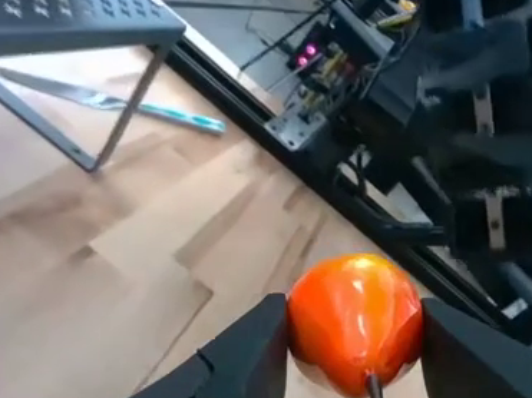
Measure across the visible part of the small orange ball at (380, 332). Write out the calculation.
Physical size ≈ 2.6 cm
Edge pixels: (327, 381), (418, 298)
Size in pixels = √((418 - 327)² + (381 - 298)²) = 123 px
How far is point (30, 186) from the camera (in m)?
0.309
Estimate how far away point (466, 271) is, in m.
0.762
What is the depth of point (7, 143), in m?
0.322
